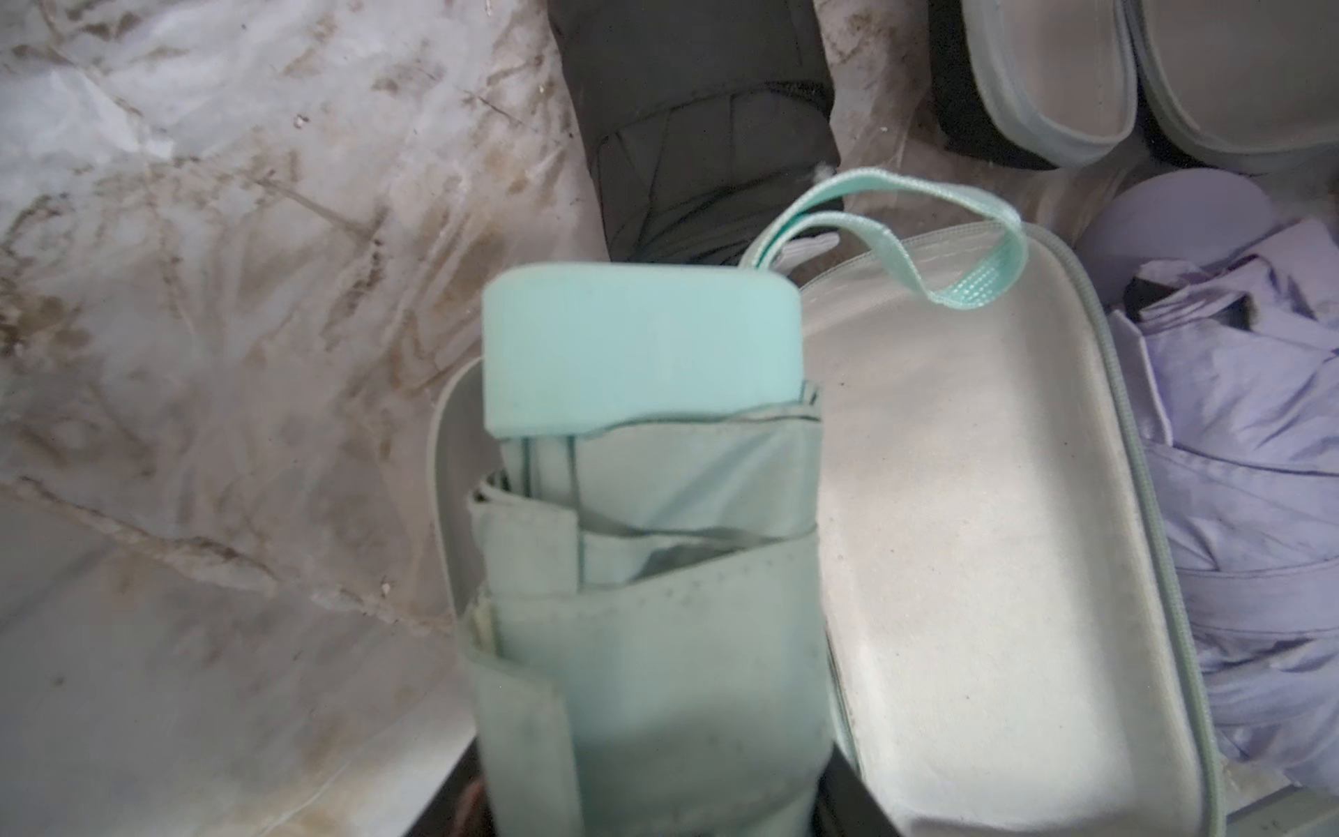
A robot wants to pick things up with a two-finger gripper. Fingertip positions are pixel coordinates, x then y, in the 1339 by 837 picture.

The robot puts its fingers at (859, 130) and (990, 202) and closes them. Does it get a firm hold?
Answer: No

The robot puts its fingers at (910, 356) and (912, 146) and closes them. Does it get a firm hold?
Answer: Yes

